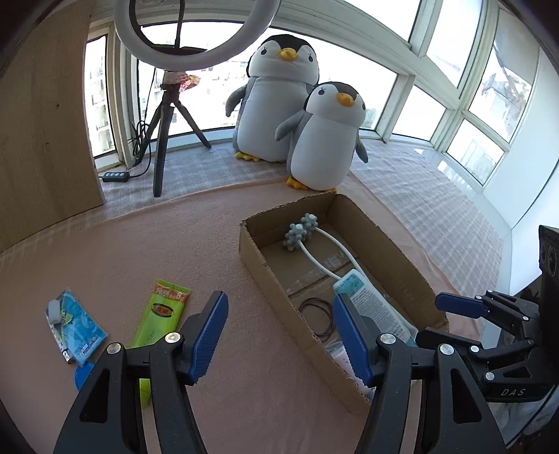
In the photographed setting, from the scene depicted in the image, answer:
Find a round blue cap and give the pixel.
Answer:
(82, 375)

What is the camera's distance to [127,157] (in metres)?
0.347

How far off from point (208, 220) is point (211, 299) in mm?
228

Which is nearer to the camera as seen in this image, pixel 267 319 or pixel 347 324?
pixel 347 324

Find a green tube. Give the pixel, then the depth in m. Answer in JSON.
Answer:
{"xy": [161, 321], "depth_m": 0.197}

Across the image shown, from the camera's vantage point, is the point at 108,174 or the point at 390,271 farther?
the point at 108,174

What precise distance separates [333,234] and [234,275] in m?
0.167

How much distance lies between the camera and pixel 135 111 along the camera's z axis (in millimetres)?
300

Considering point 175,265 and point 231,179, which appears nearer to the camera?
point 175,265

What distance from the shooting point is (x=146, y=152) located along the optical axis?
1.254ft

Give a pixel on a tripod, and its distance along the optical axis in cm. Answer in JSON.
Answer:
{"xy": [175, 70], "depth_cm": 22.2}

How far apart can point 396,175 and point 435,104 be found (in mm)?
798

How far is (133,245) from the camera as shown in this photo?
259mm

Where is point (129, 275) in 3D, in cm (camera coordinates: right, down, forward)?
(-19.9, 4.8, 23.0)

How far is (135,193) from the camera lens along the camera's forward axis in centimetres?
32.4

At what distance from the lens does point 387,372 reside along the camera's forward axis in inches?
2.21

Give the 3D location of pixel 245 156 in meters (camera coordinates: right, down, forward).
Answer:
(-0.078, -0.181, 0.445)

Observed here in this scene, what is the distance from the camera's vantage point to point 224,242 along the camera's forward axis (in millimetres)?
296

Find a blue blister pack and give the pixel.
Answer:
(75,328)

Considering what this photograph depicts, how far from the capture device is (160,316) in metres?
0.201

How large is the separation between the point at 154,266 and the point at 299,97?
1.269 feet
